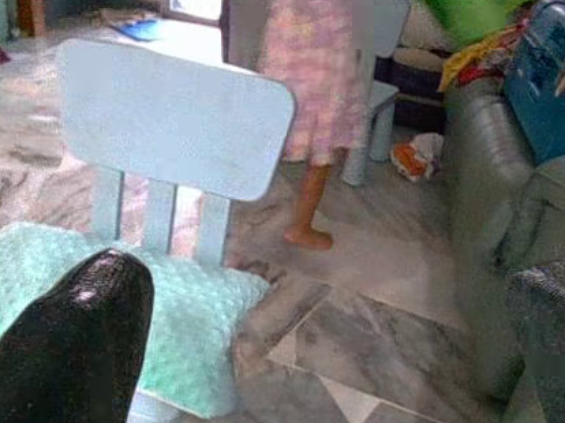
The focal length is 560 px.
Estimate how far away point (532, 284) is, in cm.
9.4
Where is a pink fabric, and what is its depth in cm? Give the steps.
Location: (309, 53)
Opposite edges: (265, 46), (351, 38)
Size in pixels = sqrt((351 - 265)^2 + (46 - 38)^2) = 86 px
Actual size: about 18.9 cm
Distance = focal length * actual size / size in pixels = 560 * 18.9 / 86 = 123.1 cm
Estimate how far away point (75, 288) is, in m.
0.083
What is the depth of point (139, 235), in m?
1.479
